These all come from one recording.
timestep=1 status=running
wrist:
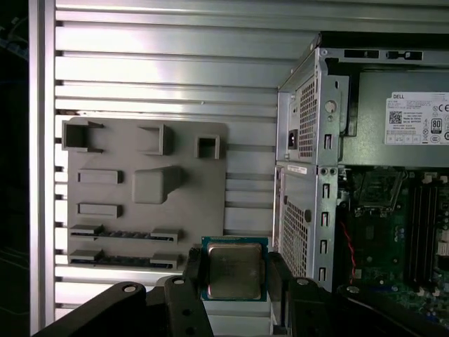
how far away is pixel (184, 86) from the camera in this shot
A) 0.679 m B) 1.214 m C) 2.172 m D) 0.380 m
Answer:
D
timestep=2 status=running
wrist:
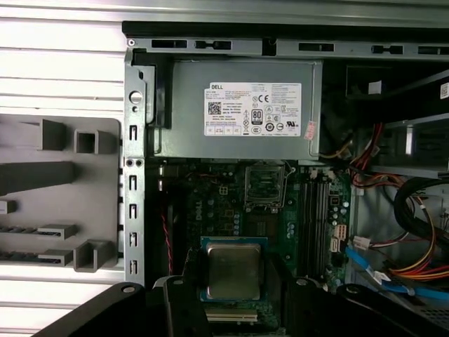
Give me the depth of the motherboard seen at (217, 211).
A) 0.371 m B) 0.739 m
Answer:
A
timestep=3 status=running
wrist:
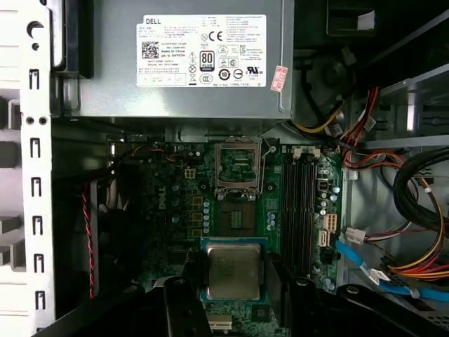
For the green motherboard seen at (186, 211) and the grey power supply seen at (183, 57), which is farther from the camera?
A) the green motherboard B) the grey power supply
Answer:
A
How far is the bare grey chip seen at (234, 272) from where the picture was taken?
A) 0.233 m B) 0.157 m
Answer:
B
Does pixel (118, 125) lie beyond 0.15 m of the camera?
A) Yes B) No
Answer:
A
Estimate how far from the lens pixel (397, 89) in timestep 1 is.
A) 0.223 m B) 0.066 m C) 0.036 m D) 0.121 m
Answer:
A
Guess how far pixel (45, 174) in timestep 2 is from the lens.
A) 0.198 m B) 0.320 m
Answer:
B
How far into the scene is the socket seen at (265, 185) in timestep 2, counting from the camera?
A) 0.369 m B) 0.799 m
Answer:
A
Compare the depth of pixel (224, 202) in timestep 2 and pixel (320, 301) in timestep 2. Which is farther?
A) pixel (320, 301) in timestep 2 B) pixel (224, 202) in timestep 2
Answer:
B
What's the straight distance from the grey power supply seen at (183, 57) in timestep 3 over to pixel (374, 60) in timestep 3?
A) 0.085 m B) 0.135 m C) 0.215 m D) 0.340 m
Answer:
C
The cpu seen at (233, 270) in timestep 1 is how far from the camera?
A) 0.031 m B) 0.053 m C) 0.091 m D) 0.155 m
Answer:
D
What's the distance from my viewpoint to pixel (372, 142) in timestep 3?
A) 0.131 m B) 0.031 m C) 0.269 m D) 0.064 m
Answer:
C
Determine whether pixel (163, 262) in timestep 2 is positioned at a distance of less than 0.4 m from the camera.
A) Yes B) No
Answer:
A
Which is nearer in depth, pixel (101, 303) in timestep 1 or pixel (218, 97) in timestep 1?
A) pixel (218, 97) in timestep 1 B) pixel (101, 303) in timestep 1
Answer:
B
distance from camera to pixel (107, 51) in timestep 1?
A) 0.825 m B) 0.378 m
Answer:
B
